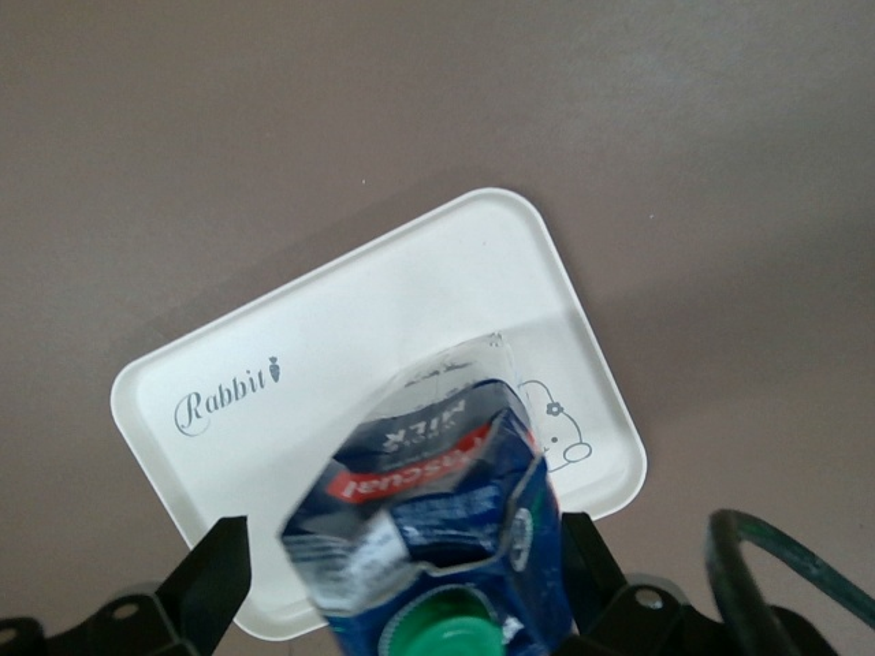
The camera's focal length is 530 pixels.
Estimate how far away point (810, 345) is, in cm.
31.6
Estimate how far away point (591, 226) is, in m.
0.31
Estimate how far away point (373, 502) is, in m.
0.14
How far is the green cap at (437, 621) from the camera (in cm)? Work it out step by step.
True size ≈ 2.2 cm
Edge pixels: (397, 621), (491, 621)
Size in pixels = 491 - 397 = 94 px
Depth = focal length · true size / size in pixels = 530 · 2.2 / 94 = 12.4 cm
